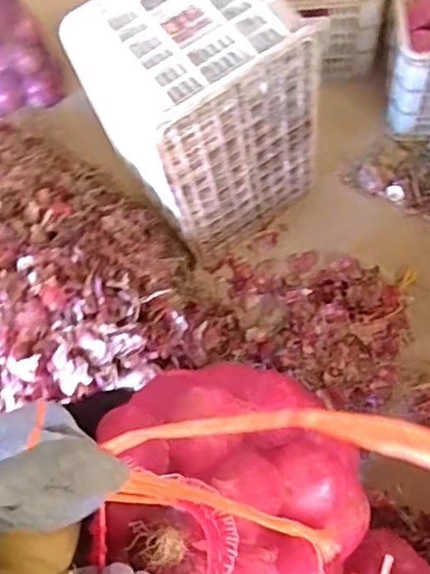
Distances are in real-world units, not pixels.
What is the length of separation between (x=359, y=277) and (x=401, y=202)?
261 millimetres

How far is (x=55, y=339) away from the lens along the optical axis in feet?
3.872

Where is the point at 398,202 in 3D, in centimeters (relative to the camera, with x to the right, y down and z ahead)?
(46.2, -21.2, 143.4)

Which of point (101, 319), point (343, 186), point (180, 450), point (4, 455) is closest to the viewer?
point (4, 455)

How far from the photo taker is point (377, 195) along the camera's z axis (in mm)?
1441

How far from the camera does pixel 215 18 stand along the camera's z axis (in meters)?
1.058

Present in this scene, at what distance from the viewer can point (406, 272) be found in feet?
4.361

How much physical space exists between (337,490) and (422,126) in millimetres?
1155

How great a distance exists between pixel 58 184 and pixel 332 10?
2.588 ft

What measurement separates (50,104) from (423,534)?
1.471 m

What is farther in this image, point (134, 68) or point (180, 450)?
point (134, 68)

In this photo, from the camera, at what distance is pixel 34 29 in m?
1.657

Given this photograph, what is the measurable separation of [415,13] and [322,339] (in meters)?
0.774

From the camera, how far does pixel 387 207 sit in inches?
56.84

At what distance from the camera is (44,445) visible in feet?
0.983

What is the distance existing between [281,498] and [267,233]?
98.0 cm

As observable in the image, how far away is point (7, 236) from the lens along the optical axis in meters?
1.286

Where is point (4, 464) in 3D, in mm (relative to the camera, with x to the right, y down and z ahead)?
(-103, 88, 289)

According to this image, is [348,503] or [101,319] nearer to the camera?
[348,503]

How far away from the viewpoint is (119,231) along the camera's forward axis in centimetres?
132.1

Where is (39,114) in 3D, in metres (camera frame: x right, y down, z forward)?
(-0.481, -0.474, 1.721)

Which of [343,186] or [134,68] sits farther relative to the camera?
[343,186]

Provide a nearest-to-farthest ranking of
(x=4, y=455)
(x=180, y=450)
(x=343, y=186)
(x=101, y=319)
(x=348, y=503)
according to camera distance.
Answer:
(x=4, y=455)
(x=180, y=450)
(x=348, y=503)
(x=101, y=319)
(x=343, y=186)
